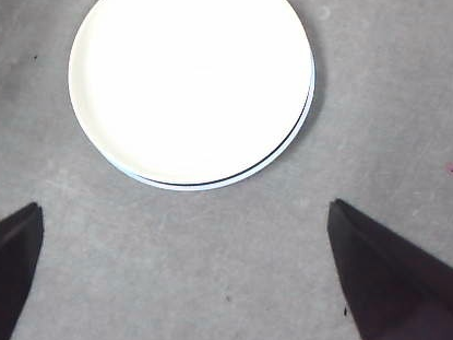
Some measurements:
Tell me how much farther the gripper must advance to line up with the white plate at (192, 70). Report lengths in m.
Looks like 0.32 m.
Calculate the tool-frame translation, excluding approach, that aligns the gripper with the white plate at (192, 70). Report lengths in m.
The gripper should go 0.01 m to the right and 0.06 m down.
